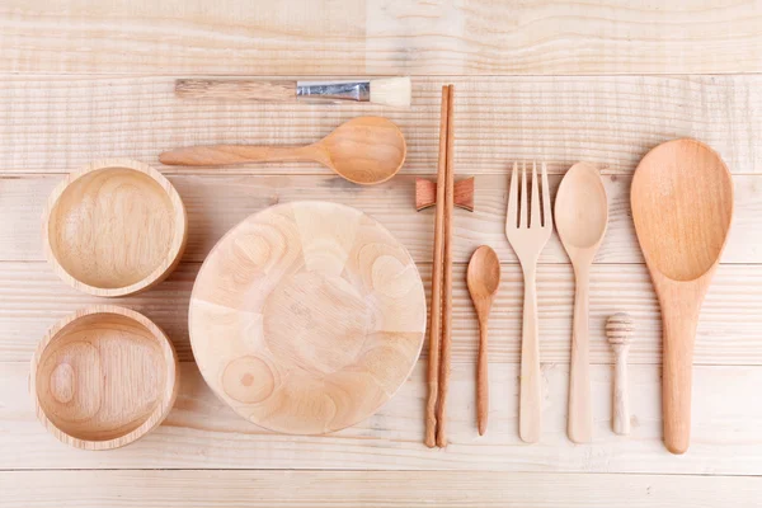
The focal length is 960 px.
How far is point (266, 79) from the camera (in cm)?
64.8
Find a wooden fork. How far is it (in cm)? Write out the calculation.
Location: (528, 254)
Opposite edges: (523, 163), (531, 442)
Size in pixels = √((531 − 523)² + (442 − 163)²) = 279 px
True size ≈ 18.3 cm
Distance = focal length × true size / size in pixels = 960 × 18.3 / 279 = 63.0 cm
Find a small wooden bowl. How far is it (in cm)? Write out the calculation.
Location: (103, 377)
Opposite edges: (37, 413), (170, 343)
Size in pixels = √((170 − 37)² + (413 − 343)²) = 150 px
True size ≈ 9.7 cm
Distance = focal length × true size / size in pixels = 960 × 9.7 / 150 = 62.1 cm
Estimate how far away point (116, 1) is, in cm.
65.7
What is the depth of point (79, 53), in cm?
65.3
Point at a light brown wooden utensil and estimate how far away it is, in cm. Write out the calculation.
Location: (442, 281)
Opposite edges: (432, 446), (450, 85)
Size in pixels = √((450 − 432)² + (446 − 85)²) = 361 px
True size ≈ 23.2 cm
Distance = focal length × true size / size in pixels = 960 × 23.2 / 361 = 61.7 cm
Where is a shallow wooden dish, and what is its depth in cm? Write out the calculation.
Location: (306, 316)
Opposite edges: (205, 377), (410, 258)
Size in pixels = √((410 − 205)² + (377 − 258)²) = 237 px
True size ≈ 14.7 cm
Distance = focal length × true size / size in pixels = 960 × 14.7 / 237 = 59.5 cm
